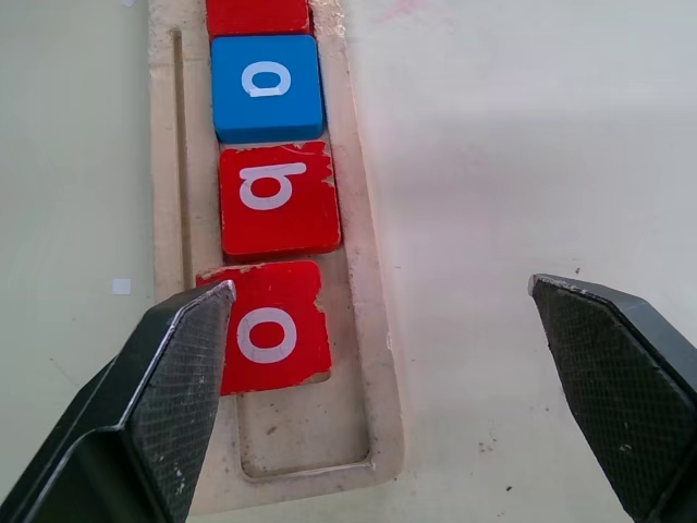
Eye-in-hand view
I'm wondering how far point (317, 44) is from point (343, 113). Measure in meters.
roughly 0.025 m
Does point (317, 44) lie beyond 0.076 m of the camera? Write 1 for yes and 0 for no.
1
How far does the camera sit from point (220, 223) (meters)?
roughly 0.114 m
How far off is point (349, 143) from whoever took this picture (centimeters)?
roughly 12.3 cm
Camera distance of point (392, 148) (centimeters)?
roughly 12.8 cm
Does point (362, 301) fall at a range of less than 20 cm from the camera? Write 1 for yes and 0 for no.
1
